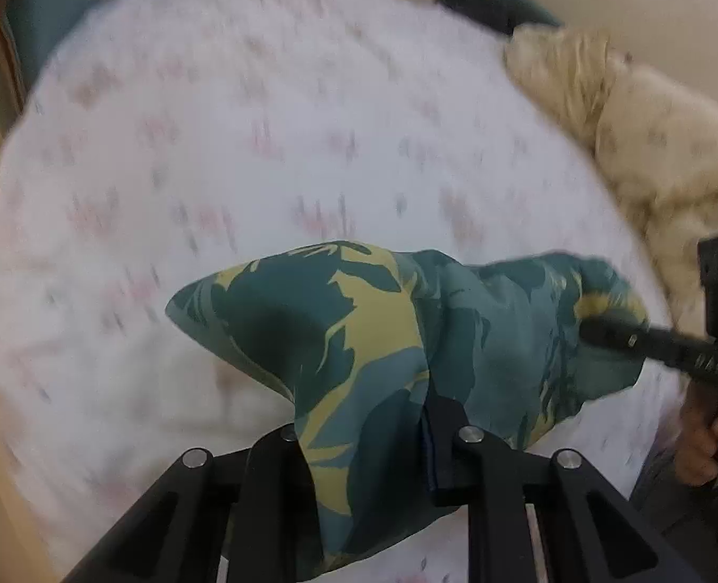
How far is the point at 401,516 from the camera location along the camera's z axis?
0.087 metres

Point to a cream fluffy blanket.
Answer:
(644, 125)

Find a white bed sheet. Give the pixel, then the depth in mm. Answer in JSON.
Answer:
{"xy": [274, 136], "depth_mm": 273}

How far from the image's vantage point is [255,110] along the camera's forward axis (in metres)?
0.278

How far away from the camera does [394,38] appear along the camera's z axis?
18.54 inches

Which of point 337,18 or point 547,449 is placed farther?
point 337,18

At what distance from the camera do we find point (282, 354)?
94 mm

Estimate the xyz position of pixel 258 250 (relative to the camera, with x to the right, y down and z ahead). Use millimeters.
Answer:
(-73, -30, 228)

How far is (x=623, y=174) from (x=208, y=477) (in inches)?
32.61

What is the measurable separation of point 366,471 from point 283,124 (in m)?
0.304

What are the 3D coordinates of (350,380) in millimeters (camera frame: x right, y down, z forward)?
(-2, 22, 79)

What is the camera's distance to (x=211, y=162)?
0.239 metres

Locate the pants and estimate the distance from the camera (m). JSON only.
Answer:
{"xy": [379, 352], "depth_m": 0.083}

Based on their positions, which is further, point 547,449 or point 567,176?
point 567,176

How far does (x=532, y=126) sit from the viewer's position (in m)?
0.522

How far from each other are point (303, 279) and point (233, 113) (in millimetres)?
266

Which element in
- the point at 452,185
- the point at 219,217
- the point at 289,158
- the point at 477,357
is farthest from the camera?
the point at 452,185

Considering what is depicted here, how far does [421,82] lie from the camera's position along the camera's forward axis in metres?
0.418

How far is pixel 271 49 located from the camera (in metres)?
0.330

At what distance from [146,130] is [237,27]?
257mm
